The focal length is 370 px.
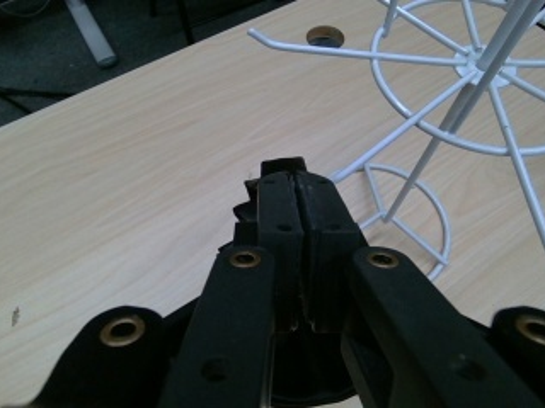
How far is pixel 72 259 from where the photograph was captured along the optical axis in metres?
0.337

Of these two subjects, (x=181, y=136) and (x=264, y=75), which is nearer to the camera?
(x=181, y=136)

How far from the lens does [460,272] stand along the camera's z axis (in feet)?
1.097

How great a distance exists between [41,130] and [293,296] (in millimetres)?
427

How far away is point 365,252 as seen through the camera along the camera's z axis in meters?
0.080

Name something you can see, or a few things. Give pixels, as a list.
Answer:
- small black clip [281, 170]

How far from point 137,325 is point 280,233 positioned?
0.120 feet

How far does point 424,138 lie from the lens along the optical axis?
1.333 ft

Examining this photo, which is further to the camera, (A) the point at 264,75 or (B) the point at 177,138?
(A) the point at 264,75

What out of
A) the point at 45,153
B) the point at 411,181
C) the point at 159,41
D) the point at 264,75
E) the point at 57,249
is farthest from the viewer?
the point at 159,41

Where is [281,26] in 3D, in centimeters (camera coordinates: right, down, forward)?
(1.2, -23.8, 49.4)

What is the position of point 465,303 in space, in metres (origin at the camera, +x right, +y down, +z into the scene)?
(0.168, 0.087, 0.321)

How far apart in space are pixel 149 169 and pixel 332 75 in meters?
0.244

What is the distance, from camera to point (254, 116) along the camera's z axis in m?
0.418

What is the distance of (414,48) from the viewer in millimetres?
474

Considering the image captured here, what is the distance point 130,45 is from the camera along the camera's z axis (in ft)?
4.422

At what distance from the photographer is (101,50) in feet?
4.209

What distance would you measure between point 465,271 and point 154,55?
1304mm
